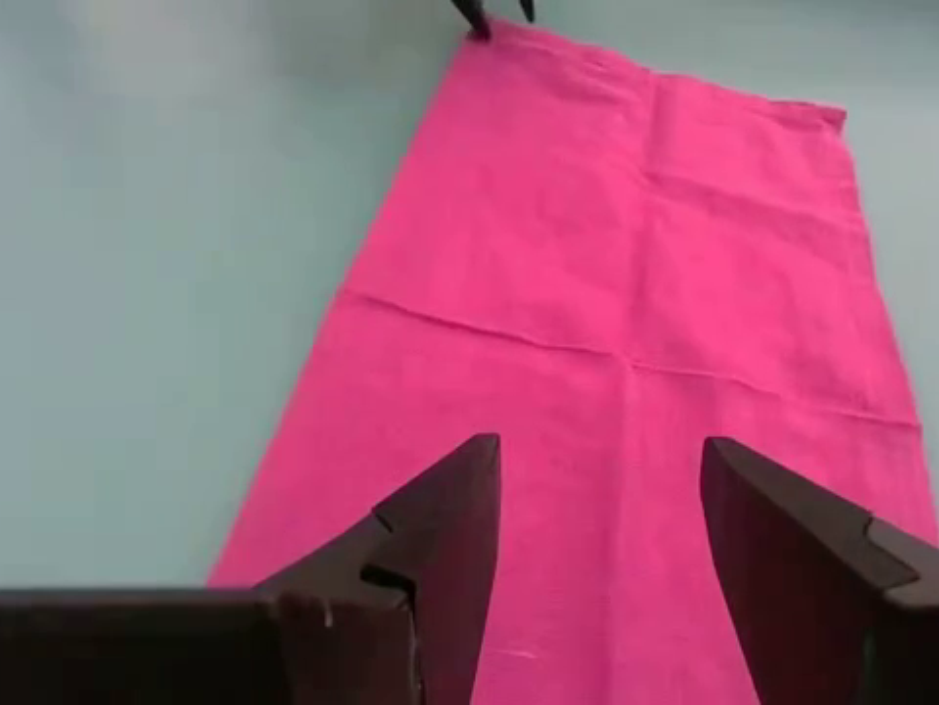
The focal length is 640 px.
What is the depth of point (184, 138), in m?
0.29
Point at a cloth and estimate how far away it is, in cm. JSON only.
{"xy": [607, 302], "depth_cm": 26.0}
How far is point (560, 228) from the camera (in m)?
0.28
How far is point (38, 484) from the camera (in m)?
0.19
